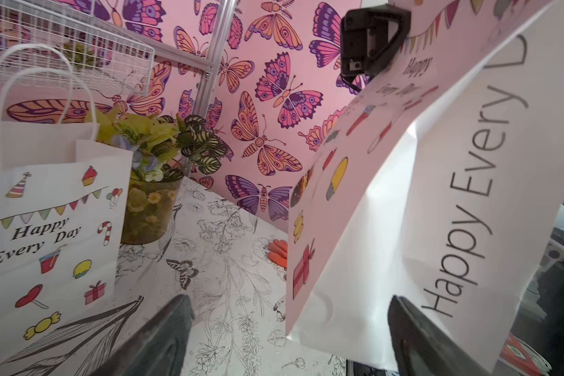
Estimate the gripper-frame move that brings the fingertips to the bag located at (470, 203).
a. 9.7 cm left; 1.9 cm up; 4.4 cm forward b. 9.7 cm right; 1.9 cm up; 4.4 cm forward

b. 9.7 cm right; 1.9 cm up; 4.4 cm forward

